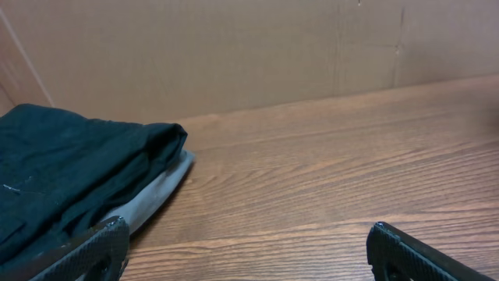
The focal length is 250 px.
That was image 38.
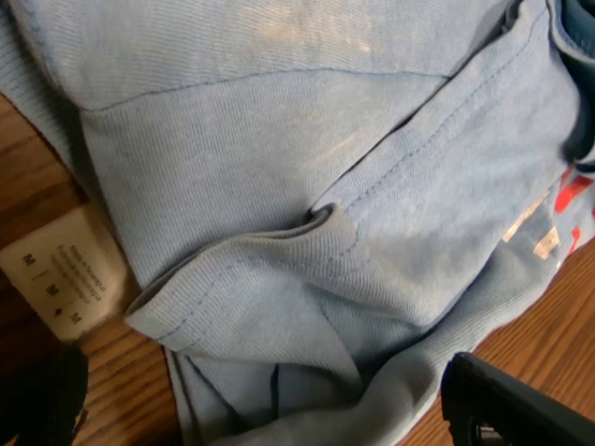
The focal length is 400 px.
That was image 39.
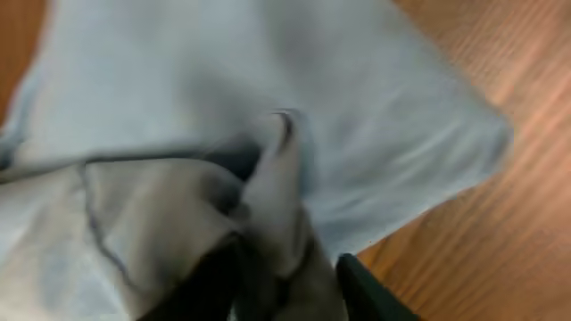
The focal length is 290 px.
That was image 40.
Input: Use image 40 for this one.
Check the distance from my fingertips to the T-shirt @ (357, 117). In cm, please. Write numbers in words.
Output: Seven centimetres
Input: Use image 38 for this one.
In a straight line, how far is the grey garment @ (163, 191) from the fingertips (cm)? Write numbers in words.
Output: Twenty-seven centimetres
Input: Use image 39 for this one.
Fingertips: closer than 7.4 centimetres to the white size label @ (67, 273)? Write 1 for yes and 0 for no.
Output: 1
